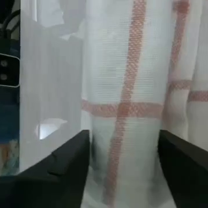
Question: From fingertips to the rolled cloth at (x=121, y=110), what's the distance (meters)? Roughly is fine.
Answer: 0.02 meters

